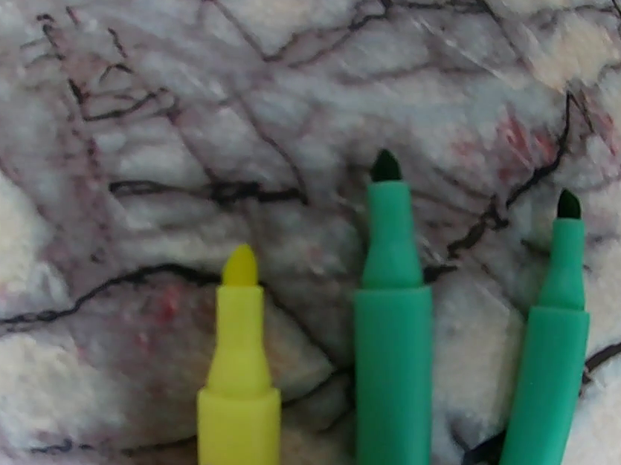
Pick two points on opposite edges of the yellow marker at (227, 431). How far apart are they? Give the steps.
True size ≈ 1.4 cm
Edge pixels: (198, 431), (280, 431)
Apparent size = 280 - 198 = 82 px
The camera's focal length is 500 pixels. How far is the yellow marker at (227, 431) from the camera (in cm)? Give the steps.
Depth = focal length × true size / apparent size = 500 × 1.4 / 82 = 8.5 cm
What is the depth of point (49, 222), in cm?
9.4
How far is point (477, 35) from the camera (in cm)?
10.1
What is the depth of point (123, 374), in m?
0.094
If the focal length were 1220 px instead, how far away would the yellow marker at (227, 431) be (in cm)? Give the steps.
Depth = focal length × true size / apparent size = 1220 × 1.4 / 82 = 20.8 cm
